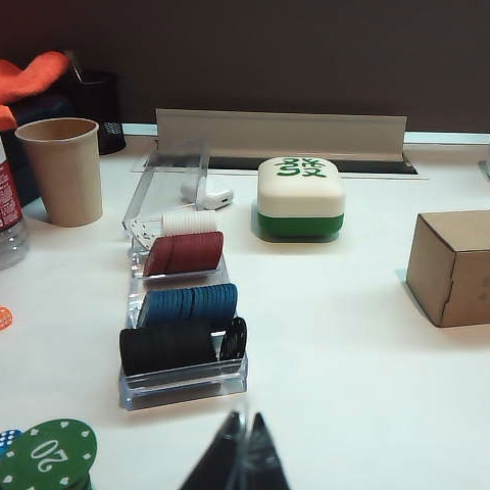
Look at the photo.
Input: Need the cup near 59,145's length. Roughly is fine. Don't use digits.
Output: Eleven centimetres.
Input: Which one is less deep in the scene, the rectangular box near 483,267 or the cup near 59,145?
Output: The rectangular box.
